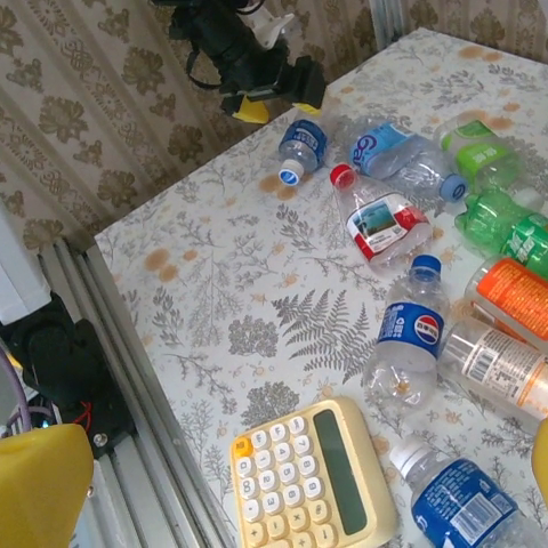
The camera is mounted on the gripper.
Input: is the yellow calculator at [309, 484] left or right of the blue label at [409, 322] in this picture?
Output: left
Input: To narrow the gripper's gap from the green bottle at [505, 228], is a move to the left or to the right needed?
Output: right
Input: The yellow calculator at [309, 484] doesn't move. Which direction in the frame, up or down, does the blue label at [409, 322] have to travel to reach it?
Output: down
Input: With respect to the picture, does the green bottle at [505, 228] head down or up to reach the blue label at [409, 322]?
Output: down
